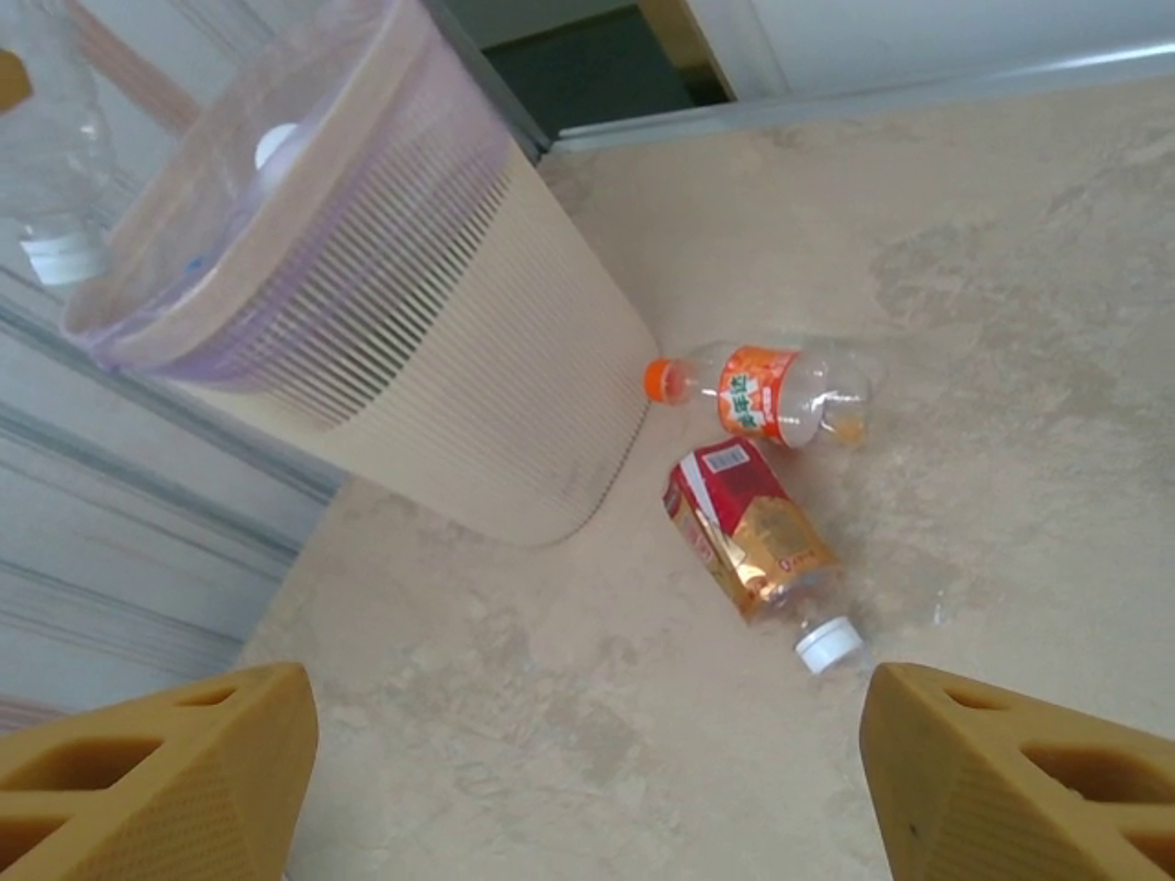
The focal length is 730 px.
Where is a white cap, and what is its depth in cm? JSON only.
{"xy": [834, 641], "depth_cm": 35.4}
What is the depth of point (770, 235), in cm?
56.1
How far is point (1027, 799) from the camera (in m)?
0.061
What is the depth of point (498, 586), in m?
0.540
